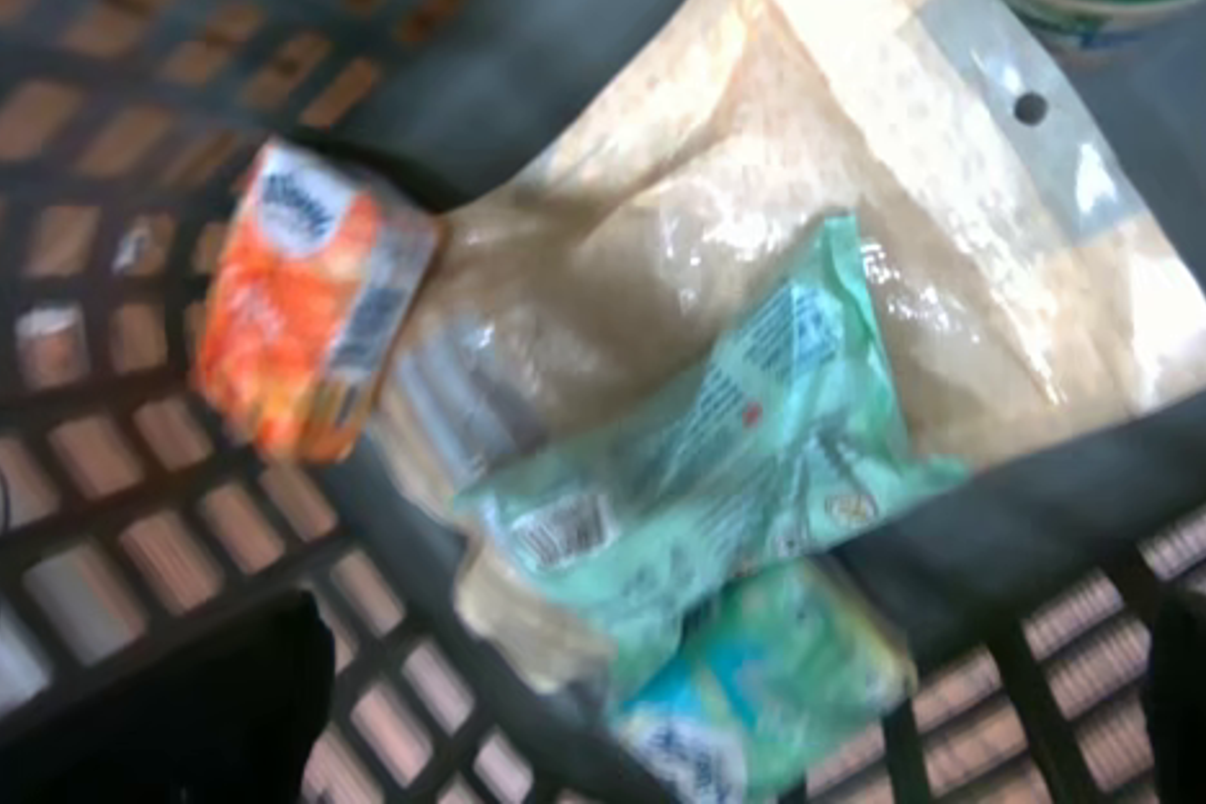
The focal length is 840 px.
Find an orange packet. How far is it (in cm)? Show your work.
Location: (325, 258)
Edges: (253, 439), (357, 172)
Size in the image = √((357 − 253)² + (439 − 172)²) = 287 px
Actual size ≈ 7.8 cm
Distance from the camera = focal length × actual size / size in the image = 840 × 7.8 / 287 = 22.8 cm
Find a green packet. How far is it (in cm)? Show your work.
Location: (756, 465)
Edges: (557, 603), (884, 357)
Size in the image = √((884 − 557)² + (603 − 357)²) = 409 px
Actual size ≈ 10.2 cm
Distance from the camera = focal length × actual size / size in the image = 840 × 10.2 / 409 = 20.9 cm
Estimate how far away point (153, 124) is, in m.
0.200
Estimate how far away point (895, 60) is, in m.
0.210
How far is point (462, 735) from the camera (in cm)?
24.8
